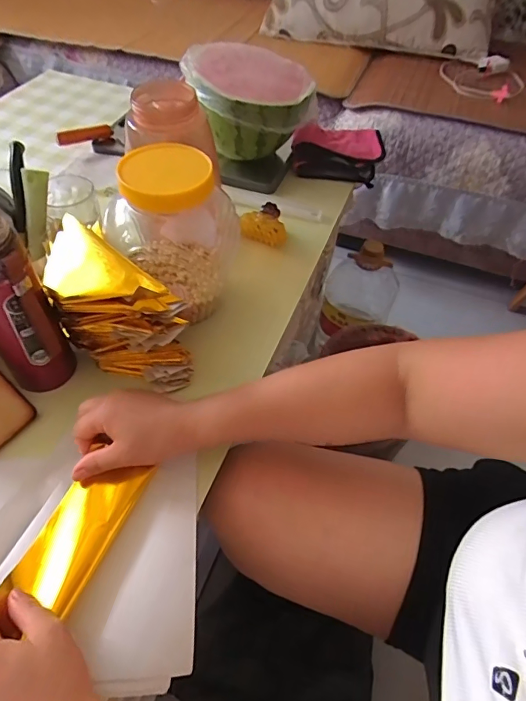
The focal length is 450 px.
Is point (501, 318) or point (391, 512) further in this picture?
point (501, 318)

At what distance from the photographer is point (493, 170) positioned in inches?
43.21

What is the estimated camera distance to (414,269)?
137.1cm

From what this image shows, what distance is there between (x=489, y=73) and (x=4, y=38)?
138.8cm

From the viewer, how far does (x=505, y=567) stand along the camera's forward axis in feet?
1.003

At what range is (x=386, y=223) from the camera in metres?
1.254

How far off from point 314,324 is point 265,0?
3.951 feet

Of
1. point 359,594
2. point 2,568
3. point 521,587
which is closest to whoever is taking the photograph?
point 521,587

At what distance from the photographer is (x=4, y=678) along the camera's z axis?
0.948 feet

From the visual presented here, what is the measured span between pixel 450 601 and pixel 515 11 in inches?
67.93

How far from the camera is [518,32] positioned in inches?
56.97

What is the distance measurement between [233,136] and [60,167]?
32.4 centimetres

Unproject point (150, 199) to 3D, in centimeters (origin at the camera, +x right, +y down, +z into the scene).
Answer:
(-10.9, -14.6, 43.4)

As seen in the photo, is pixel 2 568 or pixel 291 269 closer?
pixel 2 568

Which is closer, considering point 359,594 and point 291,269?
point 359,594

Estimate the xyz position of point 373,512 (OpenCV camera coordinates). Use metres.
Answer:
(0.110, 0.162, 0.457)

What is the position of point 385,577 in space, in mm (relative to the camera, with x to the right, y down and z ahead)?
(117, 219, 443)

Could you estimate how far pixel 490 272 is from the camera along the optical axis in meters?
1.345

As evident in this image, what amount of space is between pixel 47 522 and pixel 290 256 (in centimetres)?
45.0

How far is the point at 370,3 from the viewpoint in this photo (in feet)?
4.133

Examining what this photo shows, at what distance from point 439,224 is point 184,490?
1082mm

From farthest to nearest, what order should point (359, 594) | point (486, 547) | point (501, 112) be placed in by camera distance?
point (501, 112)
point (359, 594)
point (486, 547)

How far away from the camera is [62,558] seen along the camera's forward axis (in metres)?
0.387
